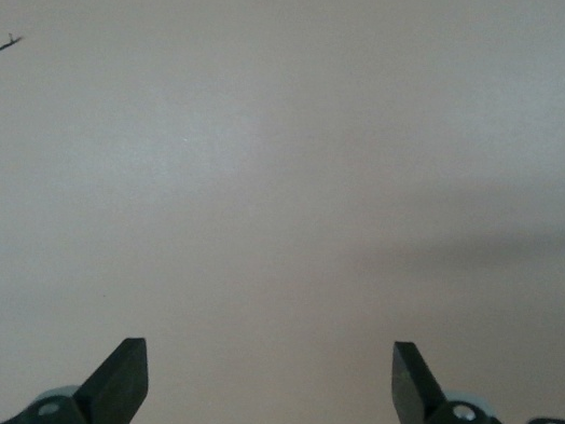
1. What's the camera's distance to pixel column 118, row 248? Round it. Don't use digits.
sixty-four centimetres
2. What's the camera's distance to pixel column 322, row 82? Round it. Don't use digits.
fifty-nine centimetres
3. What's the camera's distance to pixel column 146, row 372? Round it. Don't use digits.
sixteen centimetres
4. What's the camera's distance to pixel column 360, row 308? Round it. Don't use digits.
sixty-two centimetres
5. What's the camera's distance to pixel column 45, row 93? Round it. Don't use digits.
sixty-three centimetres
